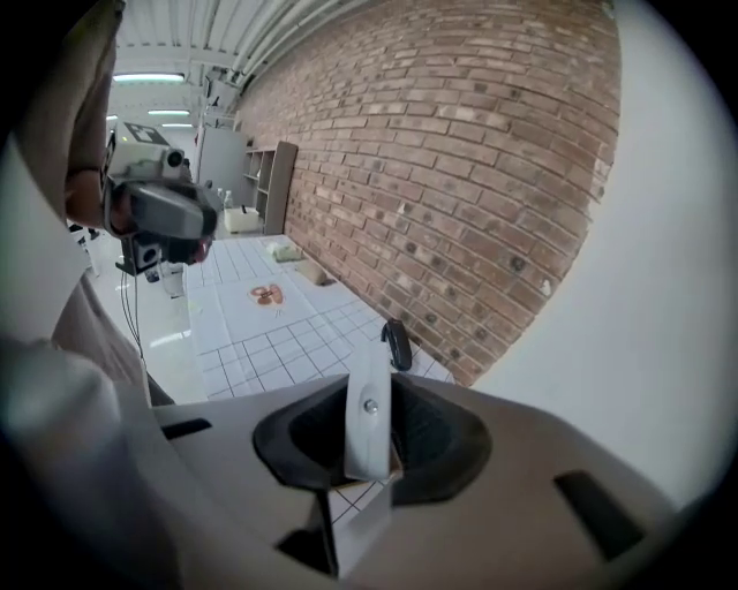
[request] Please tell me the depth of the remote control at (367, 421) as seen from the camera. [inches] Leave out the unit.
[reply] 2.8
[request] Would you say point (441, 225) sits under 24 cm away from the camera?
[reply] nope
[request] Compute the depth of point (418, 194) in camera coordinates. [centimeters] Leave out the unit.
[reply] 52.1
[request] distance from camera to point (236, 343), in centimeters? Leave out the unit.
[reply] 38.9
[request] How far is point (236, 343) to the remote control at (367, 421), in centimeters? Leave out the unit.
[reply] 49.0
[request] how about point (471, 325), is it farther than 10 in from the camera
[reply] yep
